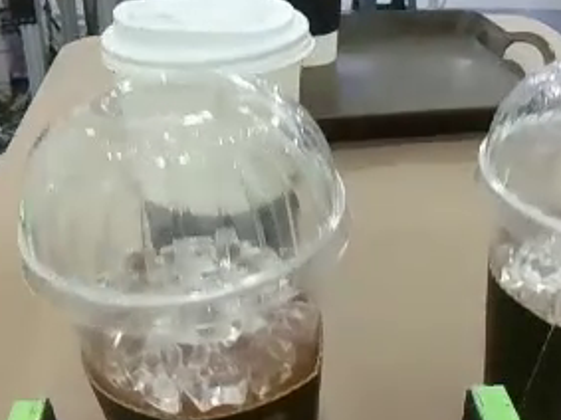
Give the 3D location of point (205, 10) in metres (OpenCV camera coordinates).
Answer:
(-0.033, -0.084, 0.295)

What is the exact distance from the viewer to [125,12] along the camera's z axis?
28.8 centimetres

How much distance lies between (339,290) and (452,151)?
197 mm

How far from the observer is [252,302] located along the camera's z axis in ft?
0.542

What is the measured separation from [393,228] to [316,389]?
0.840 ft

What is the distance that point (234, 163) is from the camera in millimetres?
170

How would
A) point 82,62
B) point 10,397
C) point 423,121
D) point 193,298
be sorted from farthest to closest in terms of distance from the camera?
point 82,62, point 423,121, point 10,397, point 193,298

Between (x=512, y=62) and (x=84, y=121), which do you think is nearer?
(x=84, y=121)

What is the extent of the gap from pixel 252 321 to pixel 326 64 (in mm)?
563

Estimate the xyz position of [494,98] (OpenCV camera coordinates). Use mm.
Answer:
(193, -101, 625)

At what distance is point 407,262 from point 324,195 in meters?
0.249

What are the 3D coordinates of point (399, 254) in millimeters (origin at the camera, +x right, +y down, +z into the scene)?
(71, 27, 426)

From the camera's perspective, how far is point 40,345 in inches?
14.31

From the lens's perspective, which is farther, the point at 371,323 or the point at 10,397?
the point at 371,323

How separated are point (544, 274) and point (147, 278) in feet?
0.398

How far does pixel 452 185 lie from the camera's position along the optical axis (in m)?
0.498

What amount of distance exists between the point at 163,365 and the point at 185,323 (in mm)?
20

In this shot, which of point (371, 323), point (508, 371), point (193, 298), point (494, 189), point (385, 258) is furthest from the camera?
point (385, 258)

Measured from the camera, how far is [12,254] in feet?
1.445

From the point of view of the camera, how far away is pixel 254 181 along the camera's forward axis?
0.170 metres

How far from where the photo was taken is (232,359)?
181 mm

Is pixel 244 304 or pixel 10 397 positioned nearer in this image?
pixel 244 304

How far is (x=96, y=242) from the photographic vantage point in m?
0.162
